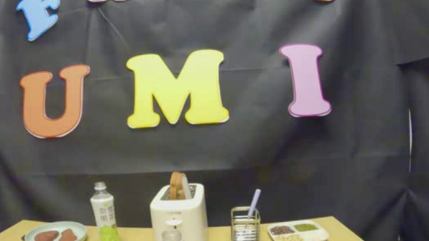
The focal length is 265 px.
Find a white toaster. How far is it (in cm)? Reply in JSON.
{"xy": [180, 214], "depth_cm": 56.5}
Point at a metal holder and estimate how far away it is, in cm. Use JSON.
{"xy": [244, 226], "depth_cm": 61.1}
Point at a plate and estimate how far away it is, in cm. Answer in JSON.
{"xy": [56, 238], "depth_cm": 62.8}
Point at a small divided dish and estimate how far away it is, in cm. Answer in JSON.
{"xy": [298, 233], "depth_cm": 64.2}
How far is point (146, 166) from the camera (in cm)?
83.7
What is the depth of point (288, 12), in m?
0.78
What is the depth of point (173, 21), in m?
0.79
